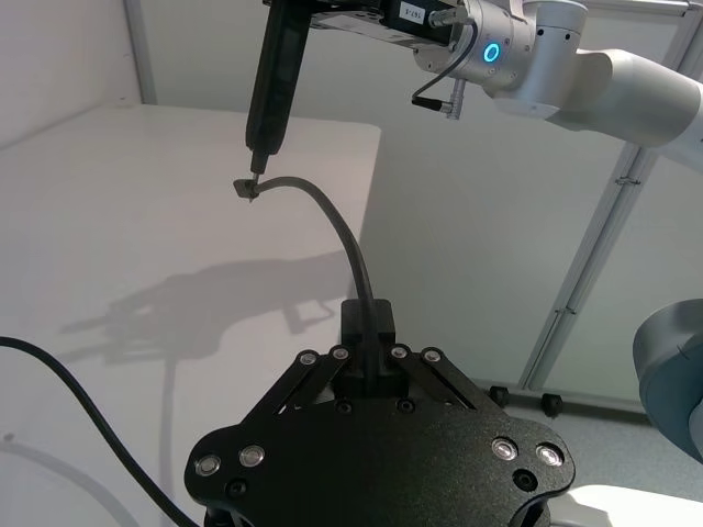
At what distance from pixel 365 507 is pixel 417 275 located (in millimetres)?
976

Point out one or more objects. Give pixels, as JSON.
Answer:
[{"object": "data cable", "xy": [339, 231]}]

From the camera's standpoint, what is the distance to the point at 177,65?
88.5cm

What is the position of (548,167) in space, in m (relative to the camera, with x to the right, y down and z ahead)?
(0.408, -0.202, 0.884)

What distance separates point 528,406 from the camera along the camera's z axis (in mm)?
1239

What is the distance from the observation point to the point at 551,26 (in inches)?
13.87

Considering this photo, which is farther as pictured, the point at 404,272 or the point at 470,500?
the point at 404,272

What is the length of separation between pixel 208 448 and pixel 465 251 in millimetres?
952

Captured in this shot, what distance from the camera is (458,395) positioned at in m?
0.137

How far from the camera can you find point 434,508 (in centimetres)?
9.3

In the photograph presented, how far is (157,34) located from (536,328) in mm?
1083

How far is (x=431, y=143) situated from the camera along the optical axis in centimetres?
89.5

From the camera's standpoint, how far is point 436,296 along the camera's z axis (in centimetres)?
107.9

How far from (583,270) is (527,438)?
3.314ft

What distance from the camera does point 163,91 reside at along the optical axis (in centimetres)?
91.6

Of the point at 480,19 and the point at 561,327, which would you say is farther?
the point at 561,327

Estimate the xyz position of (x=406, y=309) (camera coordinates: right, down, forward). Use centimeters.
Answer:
(14.5, 11.2, 111.1)

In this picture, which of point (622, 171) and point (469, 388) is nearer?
point (469, 388)
